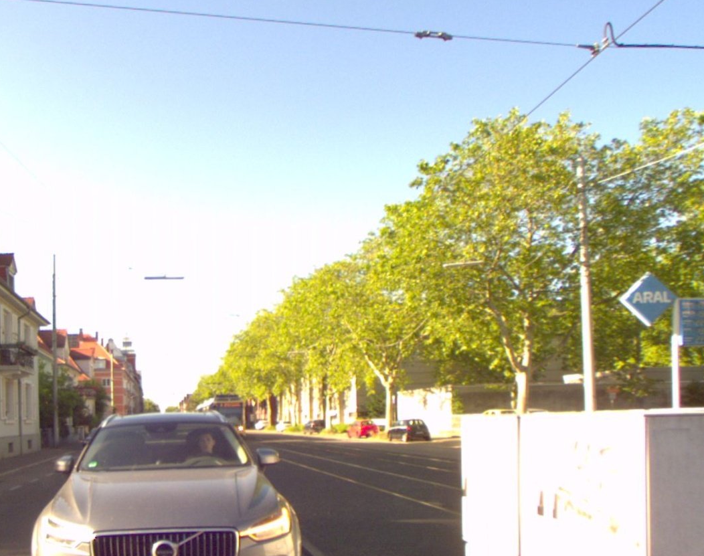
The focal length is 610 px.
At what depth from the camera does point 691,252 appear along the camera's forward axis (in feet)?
101

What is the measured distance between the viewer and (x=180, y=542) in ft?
11.2

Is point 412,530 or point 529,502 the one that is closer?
point 529,502

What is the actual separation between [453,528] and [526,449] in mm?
4385

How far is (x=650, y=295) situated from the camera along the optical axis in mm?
28723

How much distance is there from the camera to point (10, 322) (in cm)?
2588

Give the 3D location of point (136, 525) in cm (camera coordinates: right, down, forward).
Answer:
(-135, 155, 355)

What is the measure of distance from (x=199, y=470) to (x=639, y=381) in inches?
1827

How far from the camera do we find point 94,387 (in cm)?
5555

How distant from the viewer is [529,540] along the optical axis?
4536 millimetres

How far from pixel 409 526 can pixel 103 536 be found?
19.4 feet

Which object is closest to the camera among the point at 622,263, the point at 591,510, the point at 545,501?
the point at 591,510

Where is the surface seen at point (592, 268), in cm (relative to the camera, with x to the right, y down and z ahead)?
(983, 1, 3234)

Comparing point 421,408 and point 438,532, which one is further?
point 421,408

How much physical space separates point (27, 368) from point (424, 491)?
19.9 meters

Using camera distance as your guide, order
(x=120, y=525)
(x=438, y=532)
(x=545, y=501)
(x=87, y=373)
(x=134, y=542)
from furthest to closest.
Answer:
1. (x=87, y=373)
2. (x=438, y=532)
3. (x=545, y=501)
4. (x=120, y=525)
5. (x=134, y=542)

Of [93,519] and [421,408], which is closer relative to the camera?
[93,519]

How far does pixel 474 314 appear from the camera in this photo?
37.4 metres

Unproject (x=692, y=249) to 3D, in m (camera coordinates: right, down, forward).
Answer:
(12.89, -0.57, 31.09)

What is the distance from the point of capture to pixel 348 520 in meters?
9.01

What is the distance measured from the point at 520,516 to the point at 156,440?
295 centimetres

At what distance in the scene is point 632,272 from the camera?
115 feet

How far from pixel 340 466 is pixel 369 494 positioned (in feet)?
22.8
